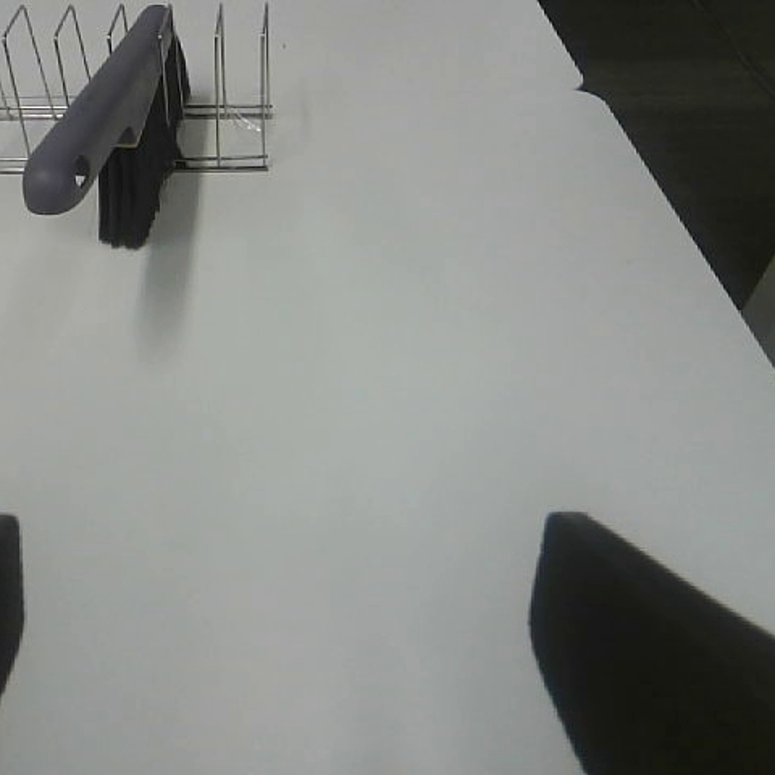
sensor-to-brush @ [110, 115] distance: 42.9 centimeters.
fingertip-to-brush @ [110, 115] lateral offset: Left by 8.1 centimeters.
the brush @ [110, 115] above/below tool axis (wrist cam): Up by 4.0 centimeters.
